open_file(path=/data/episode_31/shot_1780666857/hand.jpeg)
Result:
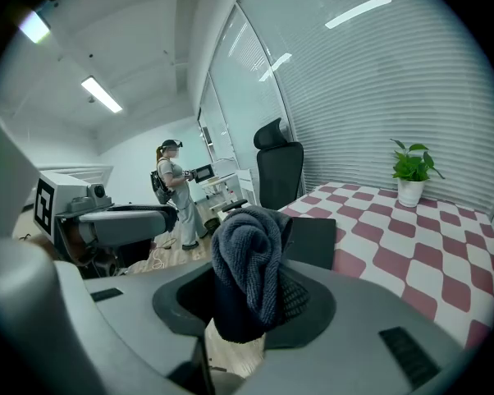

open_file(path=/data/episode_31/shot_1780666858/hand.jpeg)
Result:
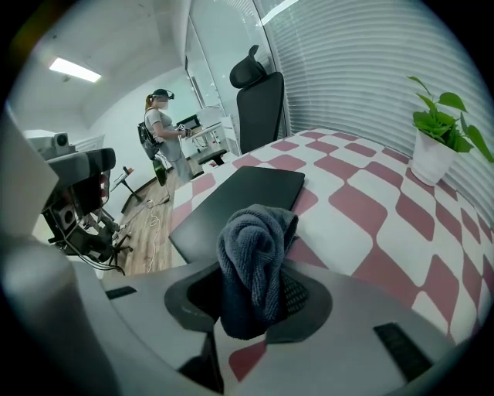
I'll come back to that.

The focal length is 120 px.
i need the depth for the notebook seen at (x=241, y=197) 19.2 cm.
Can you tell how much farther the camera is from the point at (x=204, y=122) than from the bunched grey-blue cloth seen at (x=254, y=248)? 127.4 cm.
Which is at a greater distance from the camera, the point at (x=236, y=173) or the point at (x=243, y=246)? The point at (x=236, y=173).
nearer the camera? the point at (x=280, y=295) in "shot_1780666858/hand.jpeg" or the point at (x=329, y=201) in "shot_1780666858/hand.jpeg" The point at (x=280, y=295) in "shot_1780666858/hand.jpeg".
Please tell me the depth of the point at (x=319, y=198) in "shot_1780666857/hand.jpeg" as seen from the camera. 50.5 cm.
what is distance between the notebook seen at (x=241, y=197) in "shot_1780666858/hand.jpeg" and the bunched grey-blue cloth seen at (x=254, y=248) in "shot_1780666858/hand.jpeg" 12.3 cm.
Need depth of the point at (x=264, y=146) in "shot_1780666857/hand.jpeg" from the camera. 89.8 cm.
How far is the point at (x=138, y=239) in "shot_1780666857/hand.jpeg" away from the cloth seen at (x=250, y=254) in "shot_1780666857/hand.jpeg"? 10.8 cm.
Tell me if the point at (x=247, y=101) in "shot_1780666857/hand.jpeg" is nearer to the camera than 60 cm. Nope.
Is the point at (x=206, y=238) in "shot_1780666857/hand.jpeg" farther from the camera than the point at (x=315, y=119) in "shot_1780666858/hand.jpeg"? Yep.
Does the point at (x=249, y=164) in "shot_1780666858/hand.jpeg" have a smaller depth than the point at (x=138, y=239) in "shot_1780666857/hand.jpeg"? Nope.
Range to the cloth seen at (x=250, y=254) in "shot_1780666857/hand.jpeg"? 7.7 cm.
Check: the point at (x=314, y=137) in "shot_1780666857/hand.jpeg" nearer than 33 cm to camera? Nope.
